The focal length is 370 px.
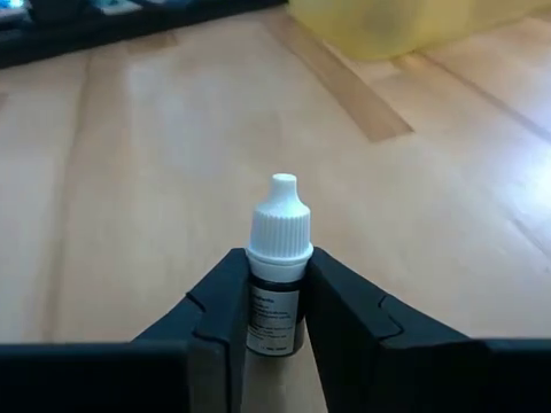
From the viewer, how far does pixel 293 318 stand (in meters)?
0.097

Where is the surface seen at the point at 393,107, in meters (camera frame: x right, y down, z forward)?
(0.060, -0.051, 0.196)

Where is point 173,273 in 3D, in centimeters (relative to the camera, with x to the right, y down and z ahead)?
(-3.7, 2.4, 13.2)

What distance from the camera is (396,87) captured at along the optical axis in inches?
8.29

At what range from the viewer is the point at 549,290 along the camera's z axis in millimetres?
117

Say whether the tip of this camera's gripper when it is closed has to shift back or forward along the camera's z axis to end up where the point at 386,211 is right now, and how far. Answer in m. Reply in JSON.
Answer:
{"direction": "forward", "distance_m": 0.036}

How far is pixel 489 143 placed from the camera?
16.9cm

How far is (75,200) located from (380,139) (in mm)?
145

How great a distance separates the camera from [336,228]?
14.1cm

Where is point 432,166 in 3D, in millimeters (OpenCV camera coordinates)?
(66, -17, 161)

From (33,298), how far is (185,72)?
0.178m

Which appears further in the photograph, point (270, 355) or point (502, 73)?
point (502, 73)

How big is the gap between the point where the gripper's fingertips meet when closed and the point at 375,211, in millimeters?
53

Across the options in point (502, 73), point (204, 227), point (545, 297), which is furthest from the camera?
point (502, 73)

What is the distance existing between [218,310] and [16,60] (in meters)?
0.327

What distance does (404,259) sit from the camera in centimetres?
12.9

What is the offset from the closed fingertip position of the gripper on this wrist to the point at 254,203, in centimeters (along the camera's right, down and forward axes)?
(-1.2, -2.0, 4.4)

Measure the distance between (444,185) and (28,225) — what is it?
0.177 metres

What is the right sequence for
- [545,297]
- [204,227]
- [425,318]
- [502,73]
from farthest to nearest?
[502,73] > [204,227] > [545,297] > [425,318]

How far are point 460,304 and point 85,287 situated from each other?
12.6cm

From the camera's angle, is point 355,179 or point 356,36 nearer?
point 355,179

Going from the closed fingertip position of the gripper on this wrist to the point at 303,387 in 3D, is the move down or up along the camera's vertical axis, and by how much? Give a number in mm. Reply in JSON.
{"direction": "down", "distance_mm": 31}

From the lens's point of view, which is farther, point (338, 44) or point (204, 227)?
point (338, 44)

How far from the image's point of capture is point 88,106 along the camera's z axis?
0.757 feet

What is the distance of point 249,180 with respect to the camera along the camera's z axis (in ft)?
0.539

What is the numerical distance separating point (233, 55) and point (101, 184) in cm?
14.4

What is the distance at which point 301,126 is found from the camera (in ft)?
0.627
